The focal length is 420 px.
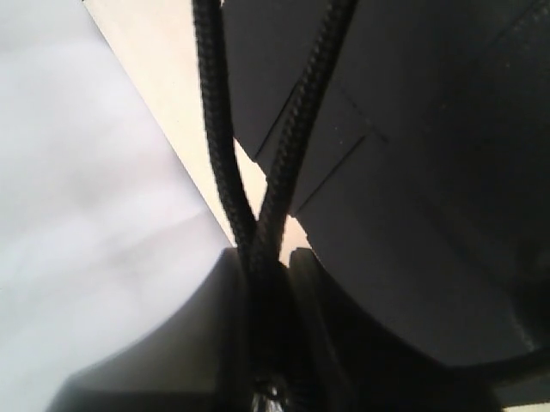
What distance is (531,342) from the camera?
0.470 ft

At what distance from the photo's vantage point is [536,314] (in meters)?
0.137

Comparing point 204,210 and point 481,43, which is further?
point 204,210

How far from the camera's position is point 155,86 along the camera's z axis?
1.528 ft

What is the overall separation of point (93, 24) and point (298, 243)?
398mm

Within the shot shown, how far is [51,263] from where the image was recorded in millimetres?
396

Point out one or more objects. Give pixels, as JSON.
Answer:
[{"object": "black cord", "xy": [217, 129]}]

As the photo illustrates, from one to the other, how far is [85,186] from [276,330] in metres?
0.387

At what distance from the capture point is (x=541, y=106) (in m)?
0.111

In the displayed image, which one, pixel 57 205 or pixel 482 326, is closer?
pixel 482 326

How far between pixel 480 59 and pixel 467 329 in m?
0.101

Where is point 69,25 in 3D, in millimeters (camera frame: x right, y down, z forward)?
(-249, -197, 521)

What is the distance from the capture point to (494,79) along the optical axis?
0.385ft

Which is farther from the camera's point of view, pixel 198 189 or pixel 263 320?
pixel 198 189

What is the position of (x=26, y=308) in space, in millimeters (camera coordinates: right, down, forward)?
(-215, 106, 371)

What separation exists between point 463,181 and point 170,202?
376 millimetres

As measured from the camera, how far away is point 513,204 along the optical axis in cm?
12.8

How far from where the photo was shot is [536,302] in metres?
0.135
